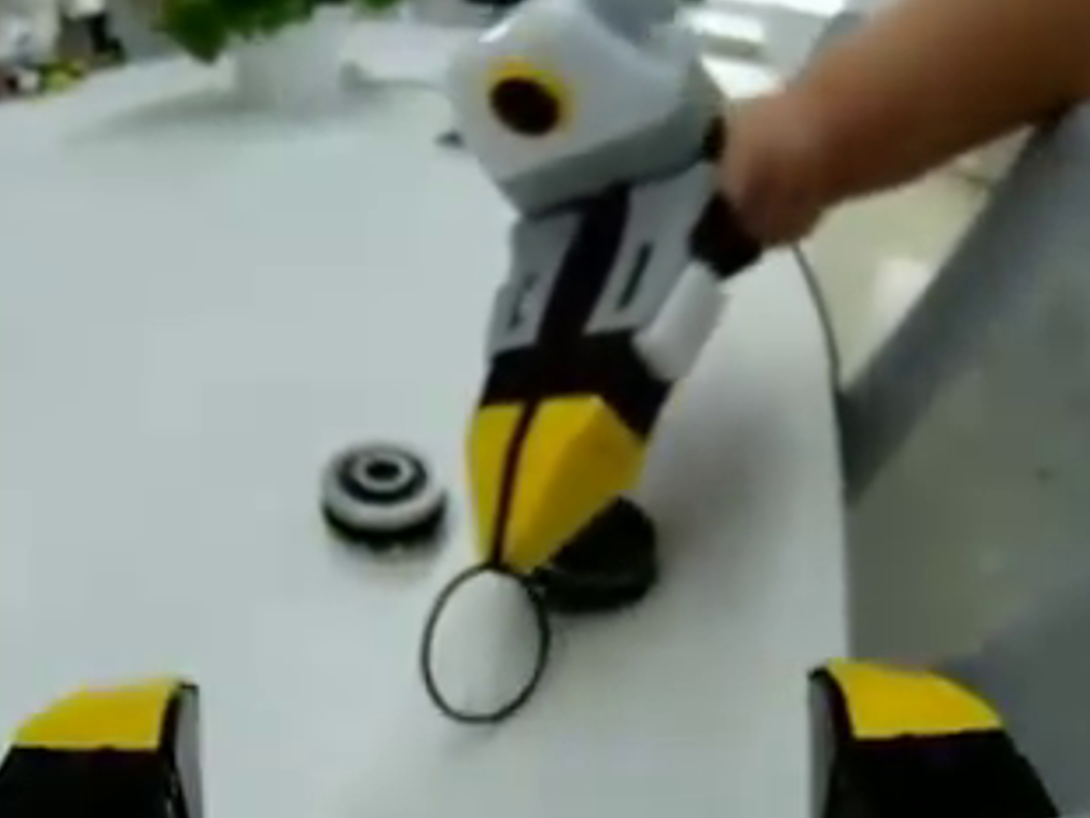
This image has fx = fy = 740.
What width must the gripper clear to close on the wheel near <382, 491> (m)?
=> 0.040 m
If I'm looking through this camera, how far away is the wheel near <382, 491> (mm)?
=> 237 mm
